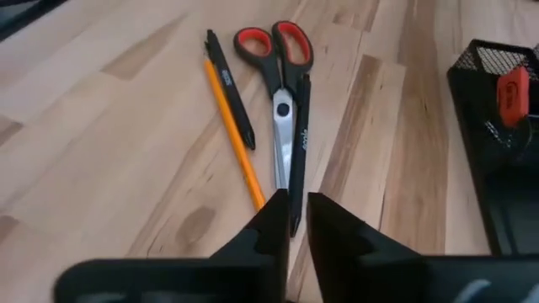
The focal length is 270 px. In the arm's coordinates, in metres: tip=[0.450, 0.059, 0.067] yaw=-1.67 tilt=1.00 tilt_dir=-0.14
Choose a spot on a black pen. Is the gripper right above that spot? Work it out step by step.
Black pen: at (216, 55)
Spot straight below the gripper: (284, 252)
Error right in the picture ~ -0.061 m
Error up in the picture ~ 0.173 m
Picture right, in the arm's axes = (cos(yaw), sin(yaw)) = (cos(-1.67), sin(-1.67)) = (-0.099, -0.995)
Picture up, in the arm's axes = (-sin(yaw), cos(yaw)) = (0.995, -0.099)
Move = error right * picture right + error up * picture up = -0.061 * (-0.099, -0.995) + 0.173 * (0.995, -0.099) = (0.178, 0.044) m
New position = tip + move = (0.450, 0.059) + (0.178, 0.044) = (0.628, 0.103) m
Distance to move = sqrt(0.178**2 + 0.044**2) = 0.183 m
Lined up (within 0.02 m)? 0.183 >= 0.02, so no
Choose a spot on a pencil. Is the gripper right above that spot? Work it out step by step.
Pencil: at (257, 196)
Spot straight below the gripper: (284, 252)
Error right in the picture ~ -0.017 m
Error up in the picture ~ 0.034 m
Picture right, in the arm's axes = (cos(yaw), sin(yaw)) = (cos(-1.67), sin(-1.67)) = (-0.099, -0.995)
Picture up, in the arm's axes = (-sin(yaw), cos(yaw)) = (0.995, -0.099)
Move = error right * picture right + error up * picture up = -0.017 * (-0.099, -0.995) + 0.034 * (0.995, -0.099) = (0.036, 0.014) m
New position = tip + move = (0.450, 0.059) + (0.036, 0.014) = (0.486, 0.073) m
Distance to move = sqrt(0.036**2 + 0.014**2) = 0.039 m
Lined up (within 0.02 m)? 0.039 >= 0.02, so no
